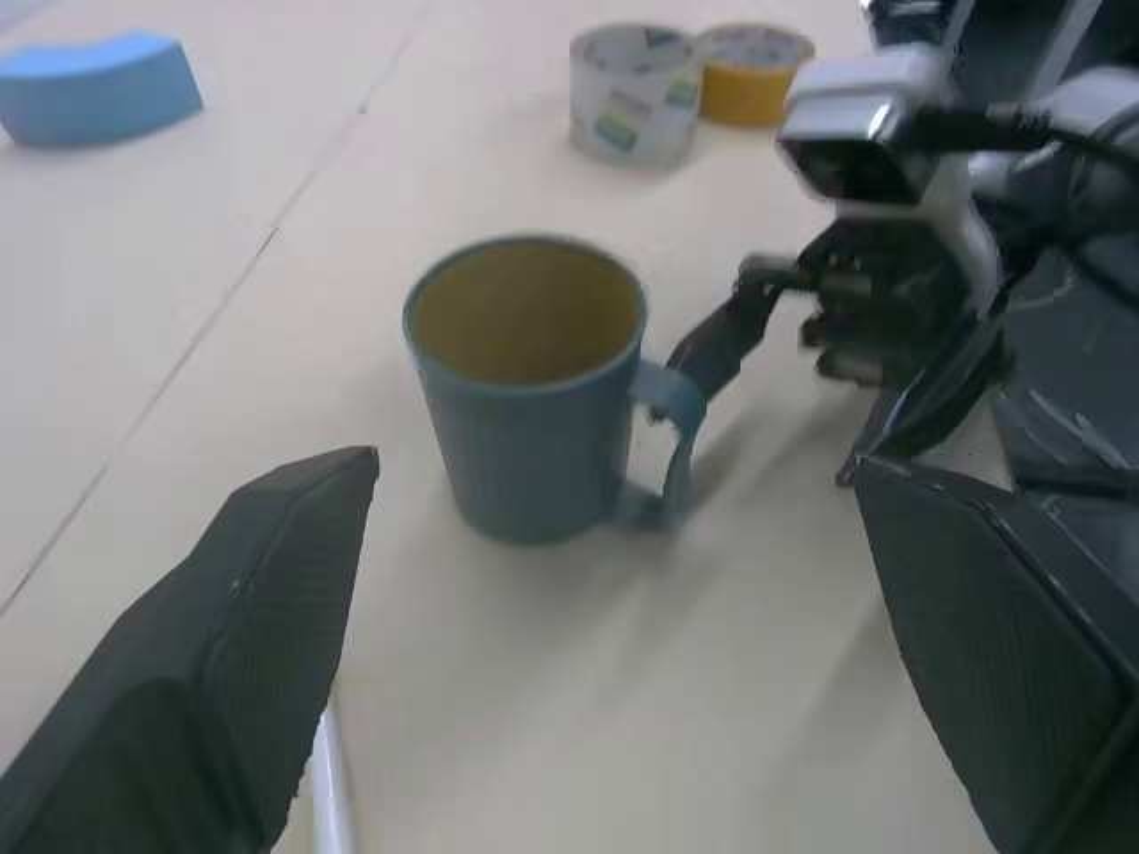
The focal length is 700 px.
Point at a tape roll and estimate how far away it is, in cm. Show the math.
Pixel: (638, 132)
Edges: (572, 92), (699, 95)
Apparent span = sqrt((699 - 572)^2 + (95 - 92)^2) = 127 px
Real span: about 8.5 cm
Depth = focal length * real span / apparent span = 700 * 8.5 / 127 = 46.9 cm
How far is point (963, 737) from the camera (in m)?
0.075
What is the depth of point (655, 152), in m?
0.470
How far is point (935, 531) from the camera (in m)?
0.081
